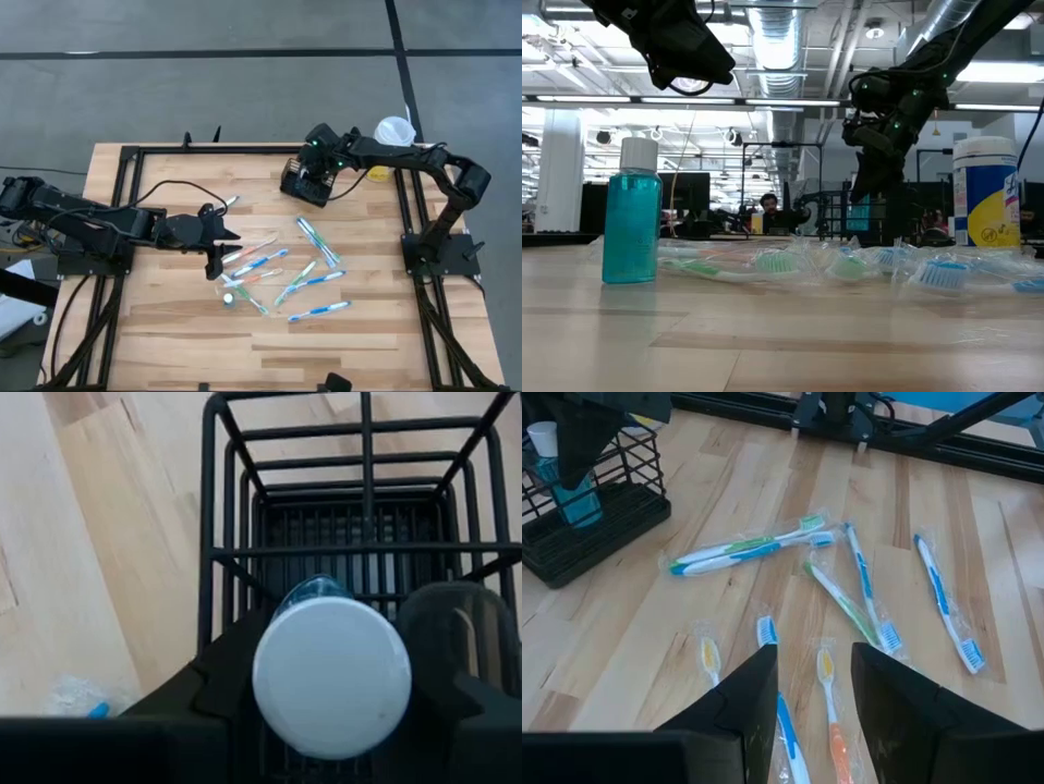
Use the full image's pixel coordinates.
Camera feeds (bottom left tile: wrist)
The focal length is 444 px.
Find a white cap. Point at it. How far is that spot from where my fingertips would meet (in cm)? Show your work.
Where the fingertips would meet: at (311, 628), depth ≈ 10.9 cm
White cap: at (332, 673), depth ≈ 6.3 cm
Forward = object depth - fingertip depth = 6.3 - 10.9 = -4.6 cm
Right of the fingertips ≈ -0.1 cm
Down from the fingertips ≈ -0.1 cm
Total distance = √(forward² + right² + down²) = √((-4.6)² + (-0.1)² + (-0.1)²) = 4.6 cm
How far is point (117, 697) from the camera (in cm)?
19.6
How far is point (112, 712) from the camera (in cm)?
19.5
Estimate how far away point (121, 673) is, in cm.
19.8
